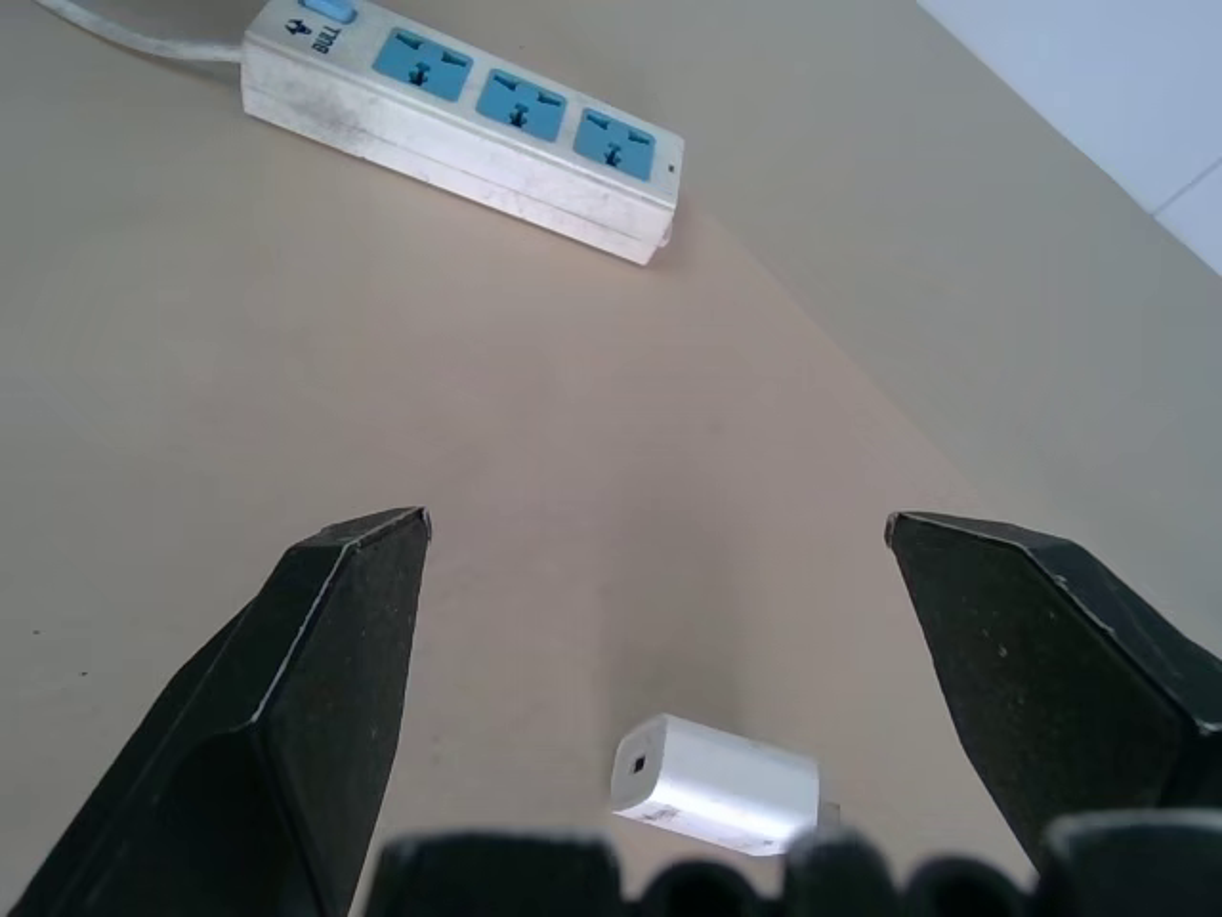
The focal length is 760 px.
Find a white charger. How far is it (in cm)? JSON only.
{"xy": [739, 793], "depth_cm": 20.6}
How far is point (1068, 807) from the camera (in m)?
0.07
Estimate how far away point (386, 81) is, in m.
0.28
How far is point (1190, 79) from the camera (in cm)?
51.2
